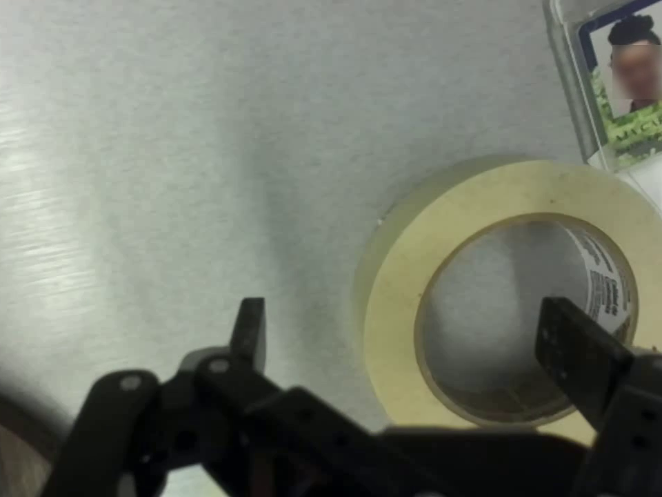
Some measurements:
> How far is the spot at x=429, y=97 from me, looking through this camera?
around 17.9 cm
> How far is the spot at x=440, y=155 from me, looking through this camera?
around 18.5 cm
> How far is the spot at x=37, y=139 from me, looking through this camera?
around 16.5 cm
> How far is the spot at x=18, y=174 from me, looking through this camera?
around 16.7 cm
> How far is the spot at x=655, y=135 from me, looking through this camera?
around 18.2 cm
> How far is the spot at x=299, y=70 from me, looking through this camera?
around 17.1 cm
